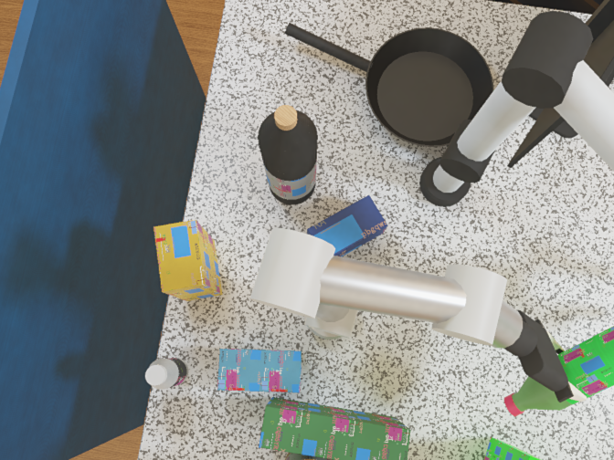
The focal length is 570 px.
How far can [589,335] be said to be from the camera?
99.7 cm

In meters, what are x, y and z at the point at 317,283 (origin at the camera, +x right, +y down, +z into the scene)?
(0.011, 0.054, 0.567)

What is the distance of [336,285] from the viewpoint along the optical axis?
57.5 cm

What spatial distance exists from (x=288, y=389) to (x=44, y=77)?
1.980ft

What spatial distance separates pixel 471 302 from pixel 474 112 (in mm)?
562

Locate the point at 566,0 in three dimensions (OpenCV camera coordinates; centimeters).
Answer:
(70.6, -62.6, 152.7)

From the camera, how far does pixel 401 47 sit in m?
1.089

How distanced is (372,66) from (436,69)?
134 millimetres

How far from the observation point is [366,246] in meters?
1.031

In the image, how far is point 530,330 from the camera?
68.4cm

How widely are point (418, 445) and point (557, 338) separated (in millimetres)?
312

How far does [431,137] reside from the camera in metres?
1.069

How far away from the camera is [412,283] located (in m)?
0.603

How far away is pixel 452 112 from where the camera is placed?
1.079 metres

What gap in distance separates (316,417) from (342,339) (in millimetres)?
201

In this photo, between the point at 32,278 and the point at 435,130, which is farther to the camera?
the point at 435,130

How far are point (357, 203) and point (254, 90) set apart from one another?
315 millimetres

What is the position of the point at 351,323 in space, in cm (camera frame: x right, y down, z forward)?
(6.4, 13.5, 81.4)

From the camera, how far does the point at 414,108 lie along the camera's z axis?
1081 millimetres
